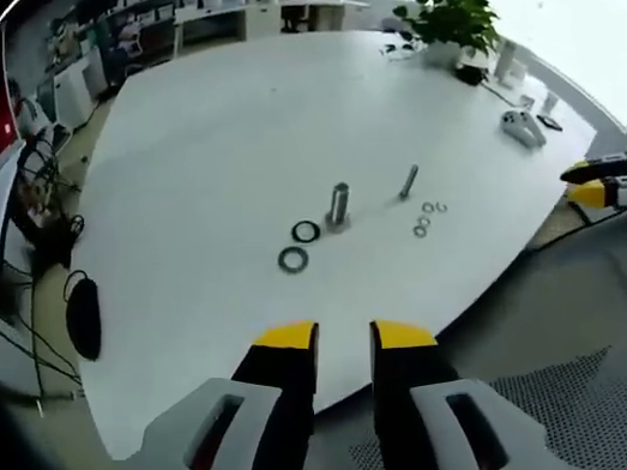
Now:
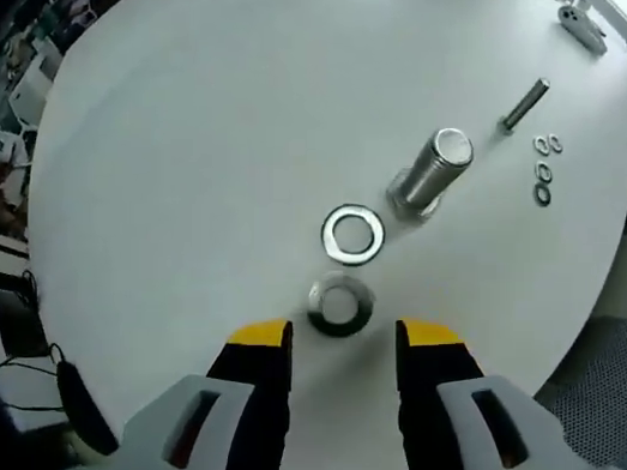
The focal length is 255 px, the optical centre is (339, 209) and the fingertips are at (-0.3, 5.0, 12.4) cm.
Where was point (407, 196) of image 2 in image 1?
[332, 217]
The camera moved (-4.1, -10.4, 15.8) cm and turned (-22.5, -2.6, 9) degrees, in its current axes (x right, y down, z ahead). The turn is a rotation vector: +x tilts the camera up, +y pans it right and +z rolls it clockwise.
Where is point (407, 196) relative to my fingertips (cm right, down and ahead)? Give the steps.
Same point in image 1: (332, 217)
Lens distortion: small
Without the rotation = (332, 217) rotated by (22.5, 2.6, -9) degrees = (337, 113)
Disparity in y = 113 - 196 = -83 px
Pixels from centre = 113 - 209 = -96 px
Depth = (focal length * move down - pixels from centre * move ahead) / disparity = (255 * (-10.4) - (-96) * 15.8) / (-83) = (-2652 - (-1516.8)) / (-83) = -1135.2 / (-83) = 13.7 cm
Right of the camera = (x - centre x) * depth / focal length = (407 - 339) * 13.7 / 255 = 3.7 cm
Down from the camera = (y - centre y) * depth / focal length = (196 - 209) * 13.7 / 255 = -0.7 cm
Offset = (right, down, depth) - fingertips = (3.7, -0.7, 13.7) - (-0.3, 5.0, 12.4) = (4.0, -5.7, 1.3) cm
Between the fingers? no
